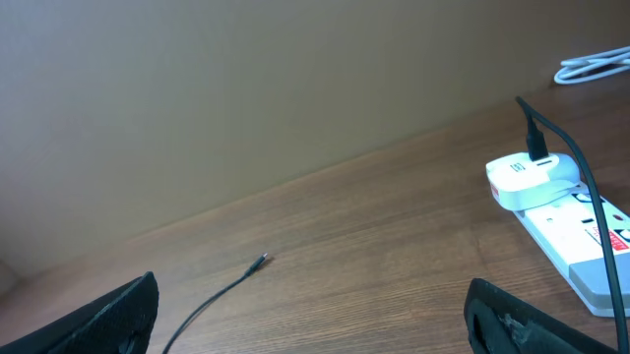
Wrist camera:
**Under 0.38 m from the camera, the white adapter at (532, 177)?**
yes

**Please report the distance between the lens and point (398, 211).**
0.417 m

**does point (434, 302) sit closer to the lens than point (228, 189) does**
yes

**Measure how far point (148, 239) and the white adapter at (532, 177) are from each other.**
0.730 m

**How long would a straight line from point (434, 302) to point (376, 330) be?**
0.058 m

**How much deeper does point (385, 173) sit in the image than point (376, 330)?**
0.234 m

**Who's closer to the camera, point (148, 239) or point (407, 136)?**
point (407, 136)

**Estimate the true distance between point (407, 136) and point (228, 189).**
0.380 m

